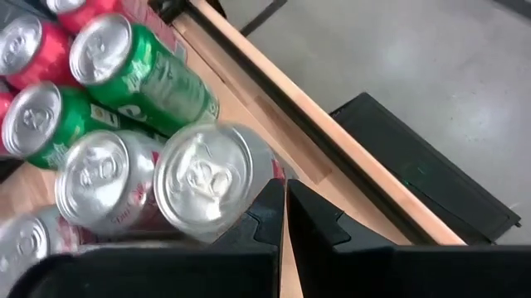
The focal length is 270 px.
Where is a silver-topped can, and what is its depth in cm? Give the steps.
Pixel: (203, 177)
Opposite edges: (166, 220), (249, 129)
Size in pixels = √((249 - 166)² + (220 - 129)²) = 123 px
True size ≈ 6.1 cm
Distance = focal length × true size / size in pixels = 270 × 6.1 / 123 = 13.4 cm
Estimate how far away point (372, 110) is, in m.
0.736
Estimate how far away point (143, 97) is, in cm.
18.9
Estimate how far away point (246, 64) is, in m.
0.465
